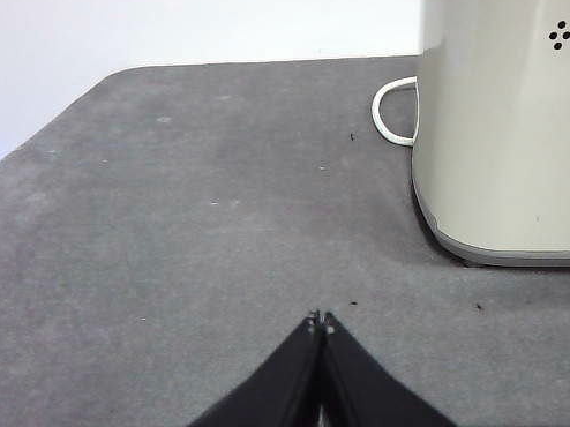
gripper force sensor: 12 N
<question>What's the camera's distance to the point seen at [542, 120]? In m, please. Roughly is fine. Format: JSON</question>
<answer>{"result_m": 0.26}</answer>
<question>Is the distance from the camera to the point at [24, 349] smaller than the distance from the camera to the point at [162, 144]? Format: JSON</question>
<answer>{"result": true}</answer>
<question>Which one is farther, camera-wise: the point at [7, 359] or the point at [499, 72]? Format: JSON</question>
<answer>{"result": "point at [7, 359]"}</answer>
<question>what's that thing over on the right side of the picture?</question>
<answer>a cream-colored, rounded object with a grey base</answer>
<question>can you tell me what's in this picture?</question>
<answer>a grey surface with a few dark specks on it, a cream rounded object with a white loop beside it on the right, and the dark gripper tips poking in at the bottom.</answer>
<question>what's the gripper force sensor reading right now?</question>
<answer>the gripper force sensor reads 12 N.</answer>
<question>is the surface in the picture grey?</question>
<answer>yes, it's grey</answer>
